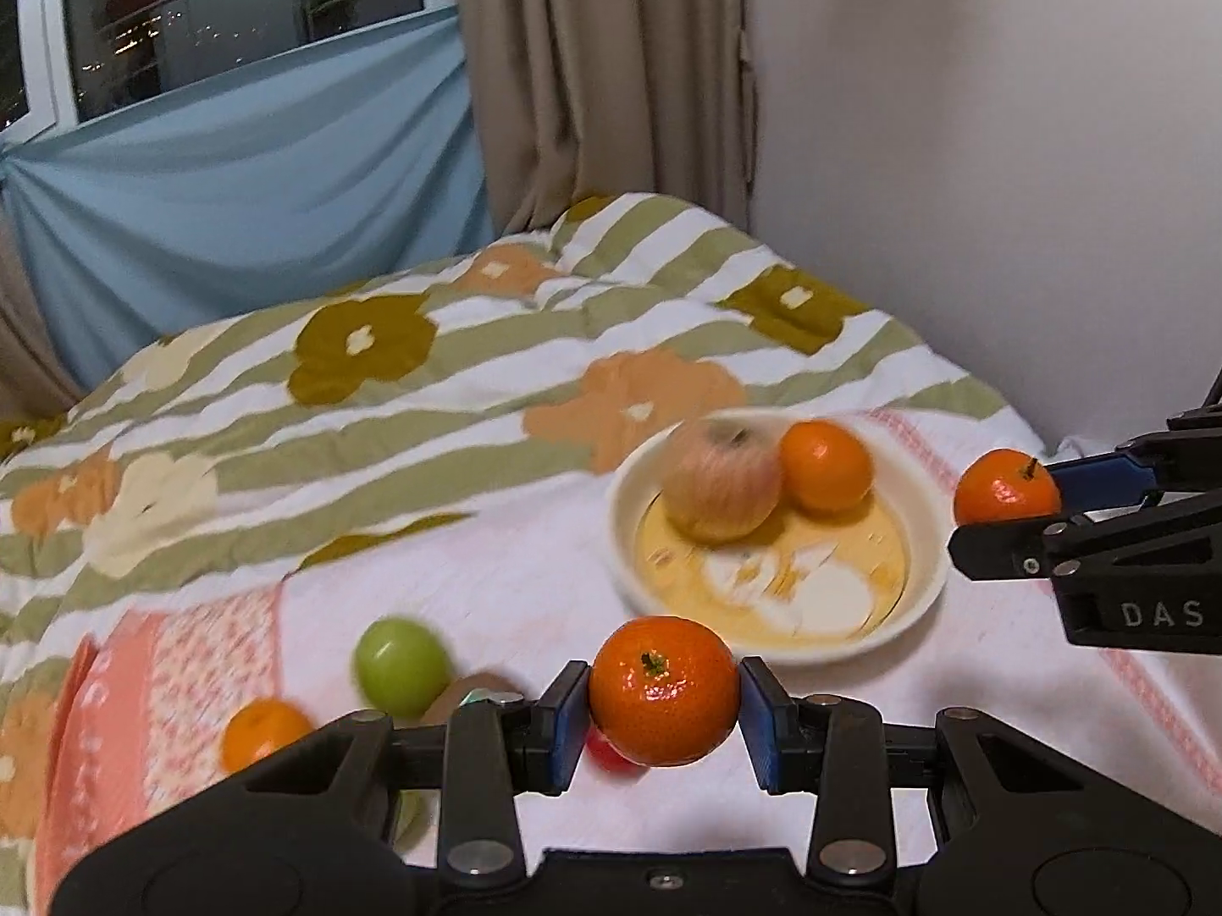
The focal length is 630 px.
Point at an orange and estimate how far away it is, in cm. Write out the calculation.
Location: (666, 683)
Edge pixels: (663, 615), (663, 765)
Apparent span = 765 - 615 = 150 px
Actual span ≈ 3.5 cm
Depth = focal length * actual span / apparent span = 630 * 3.5 / 150 = 14.7 cm
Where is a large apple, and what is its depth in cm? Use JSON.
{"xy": [402, 664], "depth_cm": 27.1}
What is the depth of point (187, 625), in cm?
33.2
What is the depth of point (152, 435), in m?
0.752
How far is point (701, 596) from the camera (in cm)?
34.5
